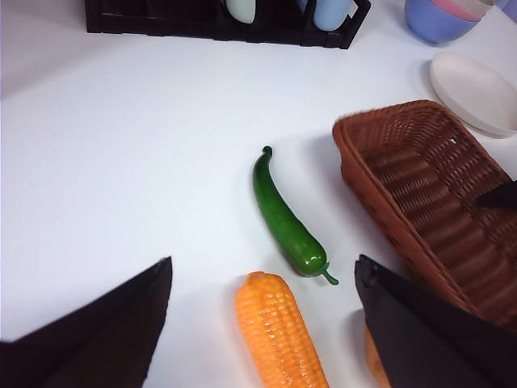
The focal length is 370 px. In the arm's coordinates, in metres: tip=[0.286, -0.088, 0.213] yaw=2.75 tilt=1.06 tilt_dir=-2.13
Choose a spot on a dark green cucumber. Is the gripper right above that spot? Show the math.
Dark green cucumber: pixel (284, 221)
Where the gripper would land: (192, 385)
Error right in the image ≈ 0.066 m
Error up in the image ≈ 0.138 m
Image right, in the arm's axes = (cos(yaw), sin(yaw)) = (cos(2.75), sin(2.75)) = (-0.924, 0.382)
Image up, in the arm's axes = (-sin(yaw), cos(yaw)) = (-0.382, -0.924)
Move = error right × image right + error up × image up = 0.066 × (-0.924, 0.382) + 0.138 × (-0.382, -0.924) = (-0.114, -0.102) m
New position = tip + move = (0.286, -0.088) + (-0.114, -0.102) = (0.172, -0.190) m
Distance to move = √((-0.114)² + (-0.102)²) = 0.153 m
Lined up (within 0.02 m)? 0.153 ≥ 0.02, so no
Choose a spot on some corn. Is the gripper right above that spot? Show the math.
Corn: pixel (279, 331)
Where the gripper would land: (192, 385)
Error right in the image ≈ 0.053 m
Error up in the image ≈ 0.028 m
Image right, in the arm's axes = (cos(yaw), sin(yaw)) = (cos(2.75), sin(2.75)) = (-0.924, 0.382)
Image up, in the arm's axes = (-sin(yaw), cos(yaw)) = (-0.382, -0.924)
Move = error right × image right + error up × image up = 0.053 × (-0.924, 0.382) + 0.028 × (-0.382, -0.924) = (-0.060, -0.006) m
New position = tip + move = (0.286, -0.088) + (-0.060, -0.006) = (0.226, -0.094) m
Distance to move = √((-0.060)² + (-0.006)²) = 0.060 m
Lined up (within 0.02 m)? 0.060 ≥ 0.02, so no
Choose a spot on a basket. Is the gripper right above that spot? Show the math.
Basket: pixel (427, 195)
Where the gripper would land: (192, 385)
Error right in the image ≈ 0.253 m
Error up in the image ≈ 0.216 m
Image right, in the arm's axes = (cos(yaw), sin(yaw)) = (cos(2.75), sin(2.75)) = (-0.924, 0.382)
Image up, in the arm's axes = (-sin(yaw), cos(yaw)) = (-0.382, -0.924)
Move = error right × image right + error up × image up = 0.253 × (-0.924, 0.382) + 0.216 × (-0.382, -0.924) = (-0.316, -0.103) m
New position = tip + move = (0.286, -0.088) + (-0.316, -0.103) = (-0.030, -0.191) m
Distance to move = √((-0.316)² + (-0.103)²) = 0.332 m
Lined up (within 0.02 m)? 0.332 ≥ 0.02, so no
